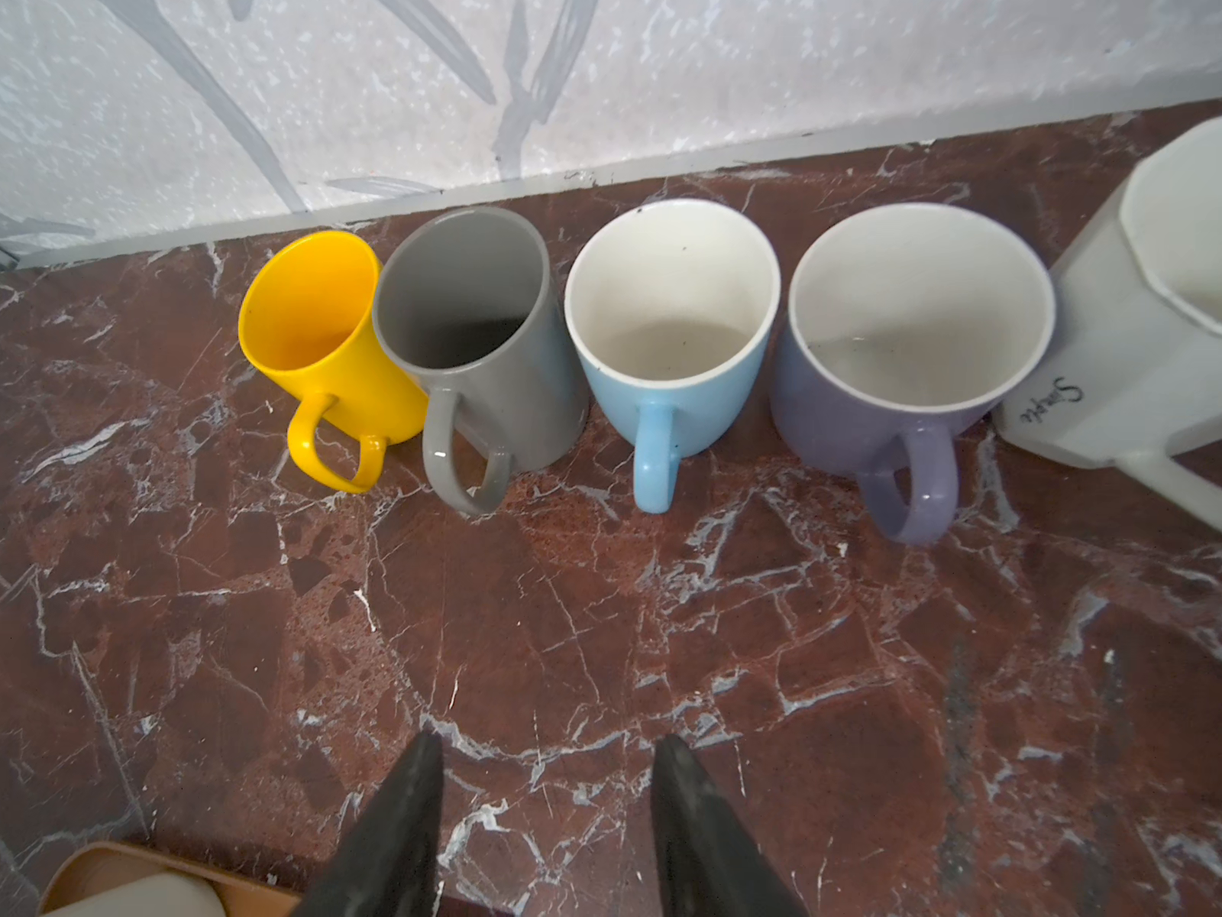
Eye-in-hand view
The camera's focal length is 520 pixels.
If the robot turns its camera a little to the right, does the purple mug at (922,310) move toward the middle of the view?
yes
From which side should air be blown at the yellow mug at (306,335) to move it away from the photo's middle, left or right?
right
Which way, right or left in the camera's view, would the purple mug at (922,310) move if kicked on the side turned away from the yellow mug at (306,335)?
left
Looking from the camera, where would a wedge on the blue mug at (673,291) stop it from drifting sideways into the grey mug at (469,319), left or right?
left
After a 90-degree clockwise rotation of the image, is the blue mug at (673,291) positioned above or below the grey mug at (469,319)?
below
